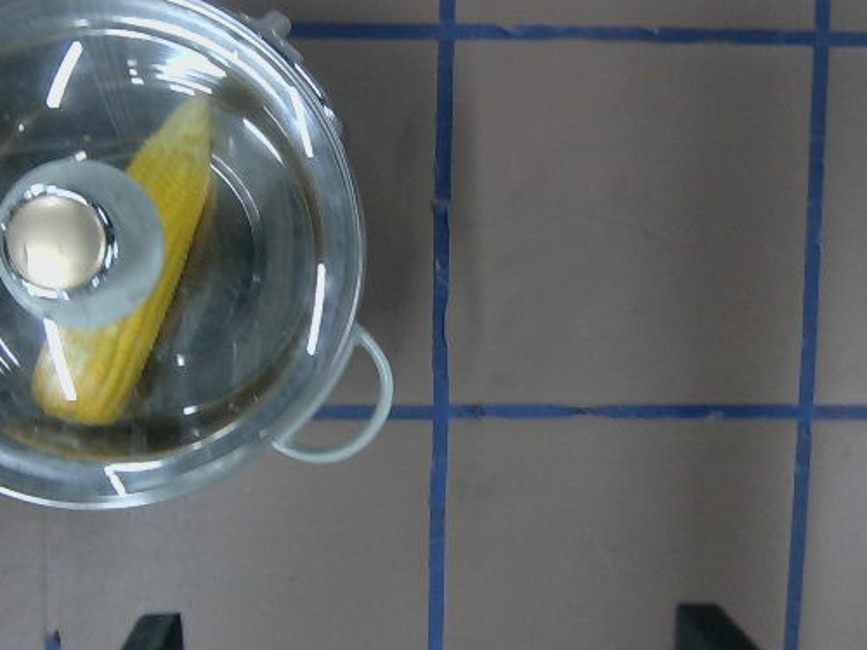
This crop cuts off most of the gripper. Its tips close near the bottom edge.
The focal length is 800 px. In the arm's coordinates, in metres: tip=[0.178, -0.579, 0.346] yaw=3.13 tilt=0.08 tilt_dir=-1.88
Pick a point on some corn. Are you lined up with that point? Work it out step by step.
Corn: pixel (89, 373)
Spot straight below the gripper: (373, 418)
Error right in the picture ≈ -0.147 m
Error up in the picture ≈ 0.036 m
Picture right, in the arm's axes = (cos(yaw), sin(yaw)) = (cos(3.13), sin(3.13)) = (-1.000, 0.012)
Picture up, in the arm's axes = (-sin(yaw), cos(yaw)) = (-0.012, -1.000)
Move = error right × picture right + error up × picture up = -0.147 × (-1.000, 0.012) + 0.036 × (-0.012, -1.000) = (0.147, -0.038) m
Target = tip + move = (0.178, -0.579) + (0.147, -0.038) = (0.325, -0.617) m
Distance to move = √(0.147² + (-0.038)²) = 0.152 m
Lined up (within 0.02 m)? 0.152 ≥ 0.02, so no
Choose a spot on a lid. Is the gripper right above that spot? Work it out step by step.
Lid: pixel (92, 217)
Spot straight below the gripper: (373, 418)
Error right in the picture ≈ -0.112 m
Error up in the picture ≈ 0.103 m
Picture right, in the arm's axes = (cos(yaw), sin(yaw)) = (cos(3.13), sin(3.13)) = (-1.000, 0.012)
Picture up, in the arm's axes = (-sin(yaw), cos(yaw)) = (-0.012, -1.000)
Move = error right × picture right + error up × picture up = -0.112 × (-1.000, 0.012) + 0.103 × (-0.012, -1.000) = (0.111, -0.104) m
Target = tip + move = (0.178, -0.579) + (0.111, -0.104) = (0.289, -0.683) m
Distance to move = √(0.111² + (-0.104)²) = 0.152 m
Lined up (within 0.02 m)? 0.152 ≥ 0.02, so no
